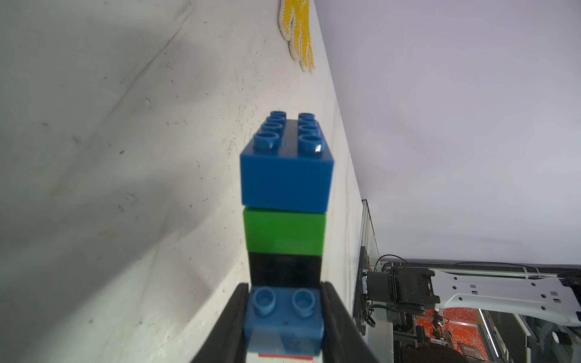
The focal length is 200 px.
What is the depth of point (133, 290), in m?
0.101
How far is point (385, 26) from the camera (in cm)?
53.6
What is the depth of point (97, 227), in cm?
9.3
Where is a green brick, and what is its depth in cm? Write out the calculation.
Position in the image: (269, 226)
Endpoints: (245, 229), (324, 236)
Size in the image = √((324 − 245)² + (236 − 229)²) = 79 px
Physical size ≈ 3.1 cm
Depth = focal length × physical size ÷ size in the image = 200 × 3.1 ÷ 79 = 7.8 cm
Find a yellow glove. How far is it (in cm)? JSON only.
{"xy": [293, 17], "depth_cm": 34.3}
